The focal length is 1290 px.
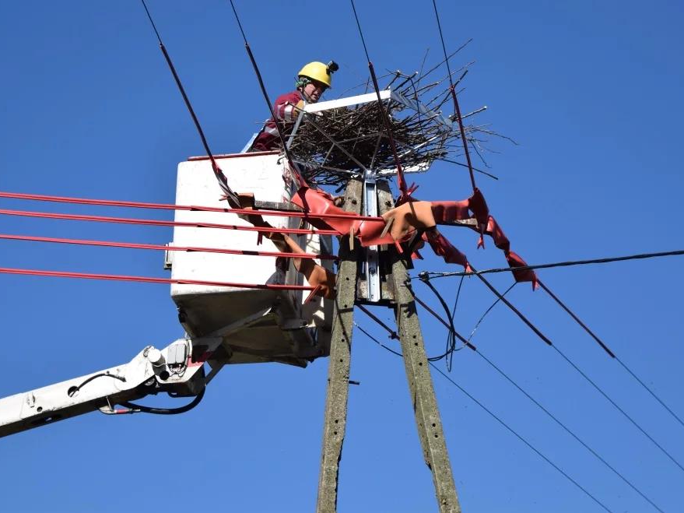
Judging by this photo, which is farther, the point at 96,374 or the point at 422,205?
the point at 96,374

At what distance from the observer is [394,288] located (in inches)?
482

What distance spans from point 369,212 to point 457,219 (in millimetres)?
885

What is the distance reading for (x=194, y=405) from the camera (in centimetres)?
1454

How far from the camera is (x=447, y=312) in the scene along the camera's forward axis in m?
13.0

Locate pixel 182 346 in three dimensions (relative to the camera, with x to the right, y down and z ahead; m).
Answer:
(-1.78, 1.00, 14.36)

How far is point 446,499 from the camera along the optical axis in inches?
435

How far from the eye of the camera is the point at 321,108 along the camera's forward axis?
13.4m

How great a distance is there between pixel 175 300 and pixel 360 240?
255 centimetres

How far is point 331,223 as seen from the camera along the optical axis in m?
12.5

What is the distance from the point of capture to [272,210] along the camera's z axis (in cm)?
1298

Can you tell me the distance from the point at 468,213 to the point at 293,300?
2.41m

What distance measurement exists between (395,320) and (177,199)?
3.29 metres

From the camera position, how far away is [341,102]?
43.5 ft

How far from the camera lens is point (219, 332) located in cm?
1435

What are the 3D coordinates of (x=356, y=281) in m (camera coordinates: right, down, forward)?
(0.13, 0.24, 12.29)

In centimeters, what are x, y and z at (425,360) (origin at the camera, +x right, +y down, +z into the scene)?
(76, 94, 1178)

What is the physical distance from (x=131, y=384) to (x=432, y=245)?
3.85m

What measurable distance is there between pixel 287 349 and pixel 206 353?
1.13m
